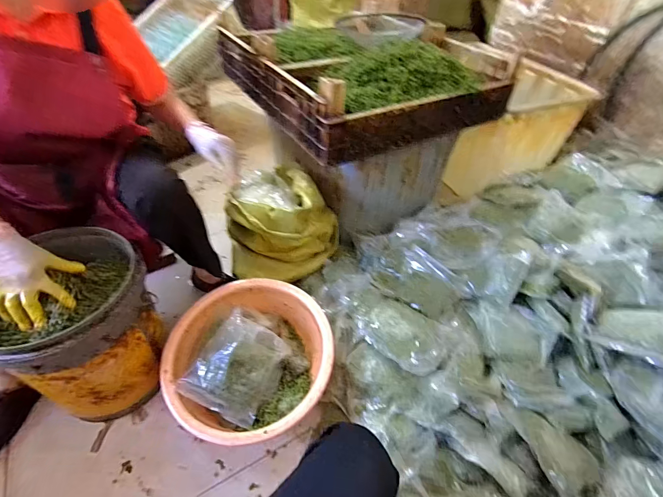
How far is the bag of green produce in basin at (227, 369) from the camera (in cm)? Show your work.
Endpoints: (265, 325), (207, 409)
True span ≈ 23.6 cm
Span in the image = sqrt((265 - 207)^2 + (409 - 325)^2) = 102 px
Focal length ≈ 350 px
Distance from the camera = focal length * true span / span in the image = 350 * 23.6 / 102 = 81.0 cm
